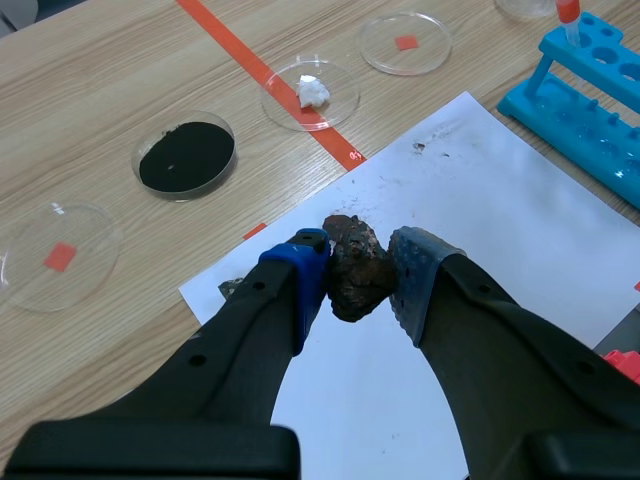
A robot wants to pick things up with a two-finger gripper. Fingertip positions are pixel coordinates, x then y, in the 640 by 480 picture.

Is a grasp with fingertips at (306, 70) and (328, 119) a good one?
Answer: Yes

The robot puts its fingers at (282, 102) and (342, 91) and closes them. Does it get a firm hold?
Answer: Yes

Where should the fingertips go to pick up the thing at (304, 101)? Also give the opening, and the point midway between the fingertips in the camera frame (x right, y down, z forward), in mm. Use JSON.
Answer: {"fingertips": [[285, 97], [339, 92]], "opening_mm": 50, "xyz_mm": [-10, -140, 360]}

